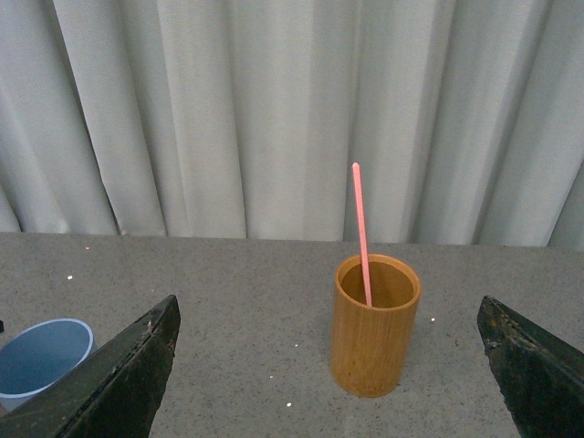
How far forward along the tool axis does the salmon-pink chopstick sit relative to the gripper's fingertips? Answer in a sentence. Projected onto the approach axis, the distance from the fingertips to the salmon-pink chopstick comes to 10.4 inches.
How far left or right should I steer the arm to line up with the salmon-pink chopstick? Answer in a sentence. For the fingers to line up with the salmon-pink chopstick, the hand should shift 2.1 inches right.
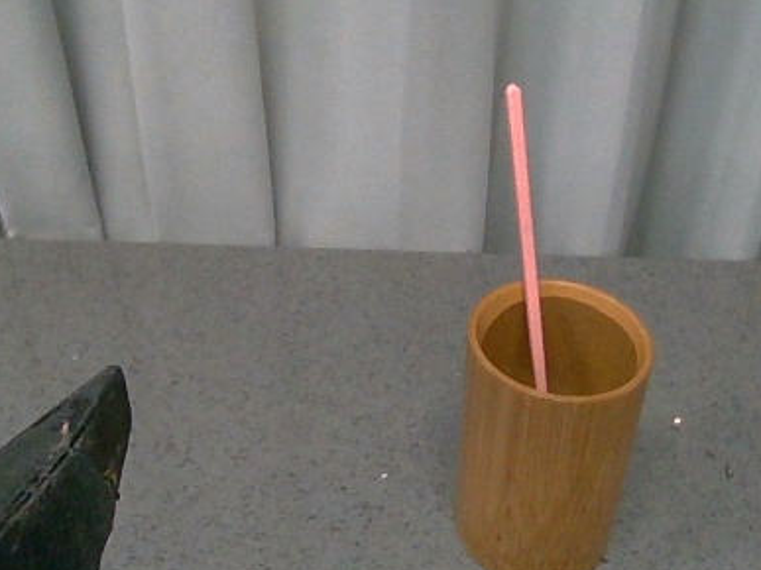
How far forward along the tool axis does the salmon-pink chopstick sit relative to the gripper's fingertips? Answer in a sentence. Projected onto the approach axis, the distance from the fingertips to the salmon-pink chopstick comes to 8.6 inches.
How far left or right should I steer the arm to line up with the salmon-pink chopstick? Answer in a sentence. For the fingers to line up with the salmon-pink chopstick, the hand should shift 2.7 inches right.
